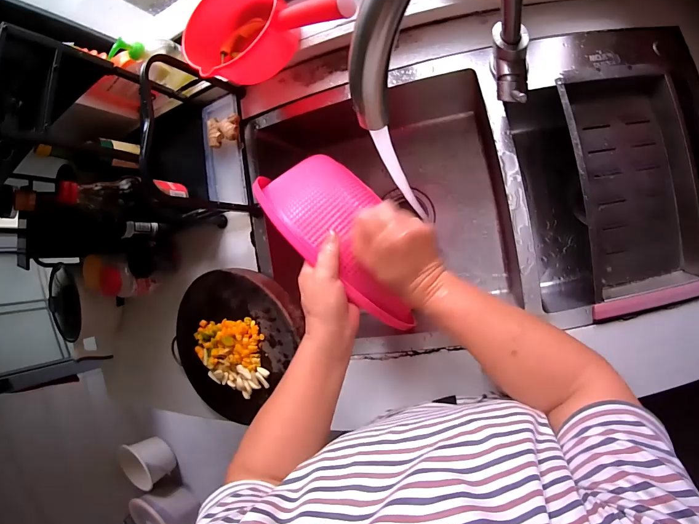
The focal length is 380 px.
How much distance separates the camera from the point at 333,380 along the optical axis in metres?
0.392

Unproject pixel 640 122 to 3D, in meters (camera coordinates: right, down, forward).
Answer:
(0.441, -0.202, 0.415)

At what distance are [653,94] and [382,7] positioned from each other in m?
0.528

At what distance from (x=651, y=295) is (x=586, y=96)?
0.988ft

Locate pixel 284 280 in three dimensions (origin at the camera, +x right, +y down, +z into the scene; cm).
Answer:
(-10.0, 2.9, 57.9)

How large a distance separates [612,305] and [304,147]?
56.9 cm

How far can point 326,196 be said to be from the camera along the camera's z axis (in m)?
0.460

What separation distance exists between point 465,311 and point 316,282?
157mm

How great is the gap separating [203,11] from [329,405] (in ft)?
1.898

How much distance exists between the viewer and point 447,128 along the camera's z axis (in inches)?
25.49

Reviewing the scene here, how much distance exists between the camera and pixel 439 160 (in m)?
0.654

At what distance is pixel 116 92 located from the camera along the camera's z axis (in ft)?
1.810

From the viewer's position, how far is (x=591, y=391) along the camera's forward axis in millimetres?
269

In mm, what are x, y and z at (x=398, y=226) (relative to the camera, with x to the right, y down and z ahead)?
(52, -37, 396)

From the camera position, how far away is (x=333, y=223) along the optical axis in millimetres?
439

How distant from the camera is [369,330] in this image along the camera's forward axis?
540mm

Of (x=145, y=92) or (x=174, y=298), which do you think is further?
(x=174, y=298)

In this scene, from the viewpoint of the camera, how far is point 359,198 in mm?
457

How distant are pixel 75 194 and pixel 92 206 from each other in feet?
0.127
